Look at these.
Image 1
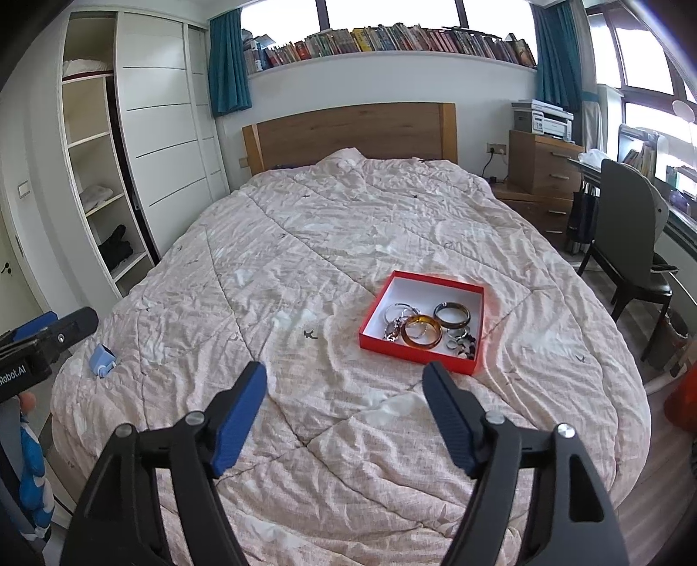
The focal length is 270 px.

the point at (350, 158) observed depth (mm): 1437
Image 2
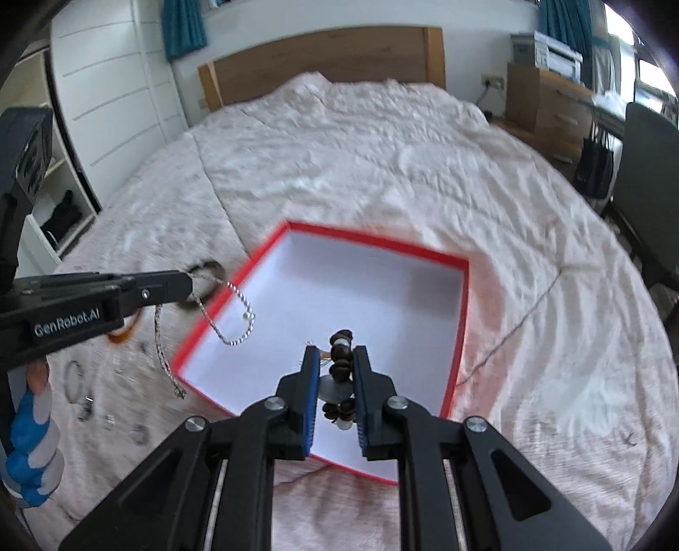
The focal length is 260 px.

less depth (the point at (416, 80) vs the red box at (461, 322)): red box at (461, 322)
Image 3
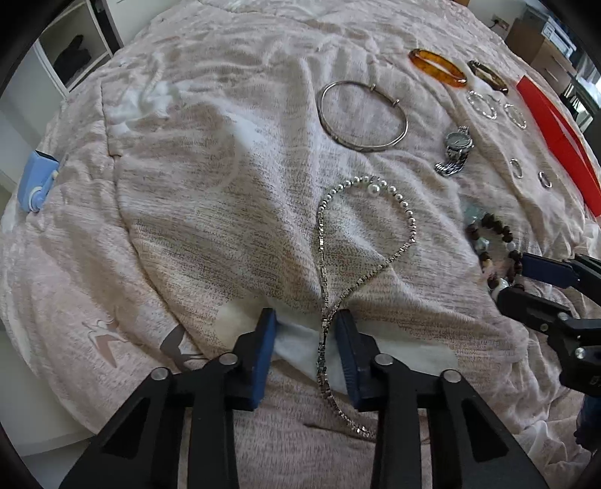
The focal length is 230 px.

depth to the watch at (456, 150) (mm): 138
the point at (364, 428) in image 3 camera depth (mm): 86
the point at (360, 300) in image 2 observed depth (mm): 254
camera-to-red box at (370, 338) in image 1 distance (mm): 437
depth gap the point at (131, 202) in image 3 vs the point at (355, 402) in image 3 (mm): 50
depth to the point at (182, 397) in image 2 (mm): 196
